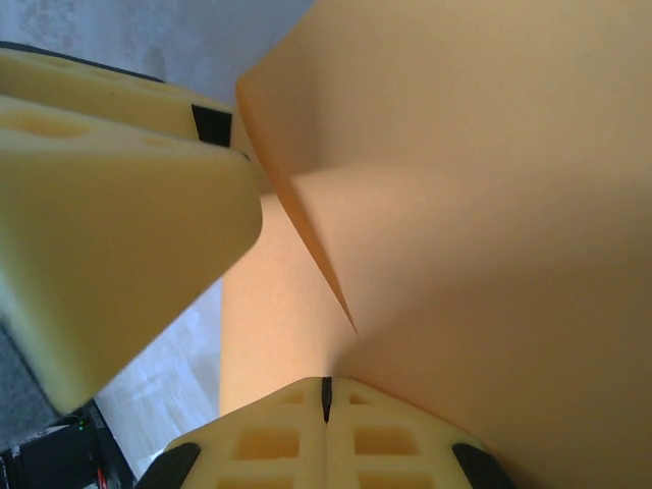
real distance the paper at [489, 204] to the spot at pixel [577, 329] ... 2 cm.
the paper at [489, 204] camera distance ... 6 cm.
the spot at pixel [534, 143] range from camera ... 5 cm.
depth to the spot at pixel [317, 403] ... 8 cm.
